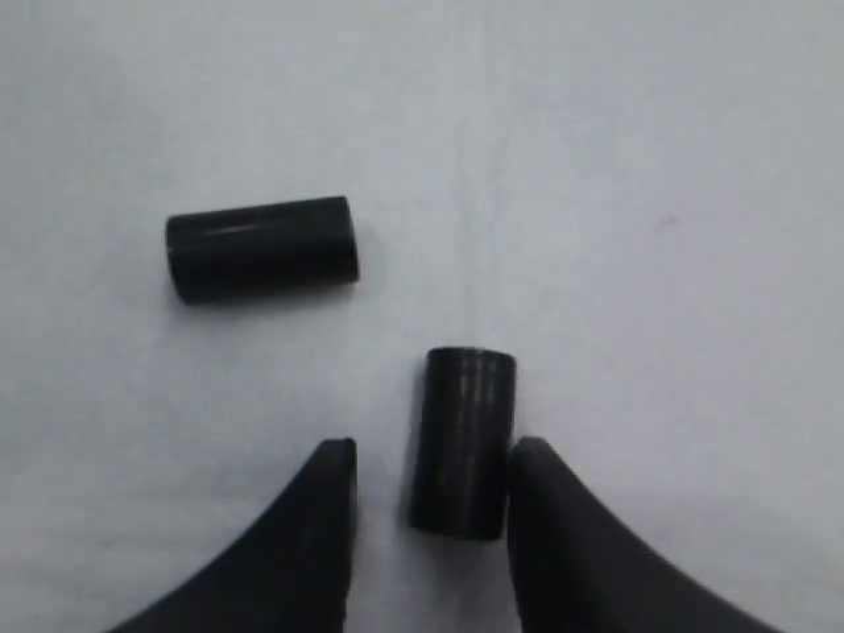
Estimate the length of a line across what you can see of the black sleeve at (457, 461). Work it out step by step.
Physical span ≈ 3.5 cm
Edges: (451, 537), (468, 347)
Span in pixels = √((468 - 451)² + (537 - 347)²) = 191 px
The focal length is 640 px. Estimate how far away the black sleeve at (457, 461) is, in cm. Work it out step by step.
Distance from the camera = focal length × physical span / span in pixels = 640 × 3.5 / 191 = 11.7 cm
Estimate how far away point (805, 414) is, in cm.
14.7
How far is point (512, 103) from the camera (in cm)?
15.0
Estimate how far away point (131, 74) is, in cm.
14.0
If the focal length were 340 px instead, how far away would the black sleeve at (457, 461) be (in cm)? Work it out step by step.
Distance from the camera = focal length × physical span / span in pixels = 340 × 3.5 / 191 = 6.2 cm
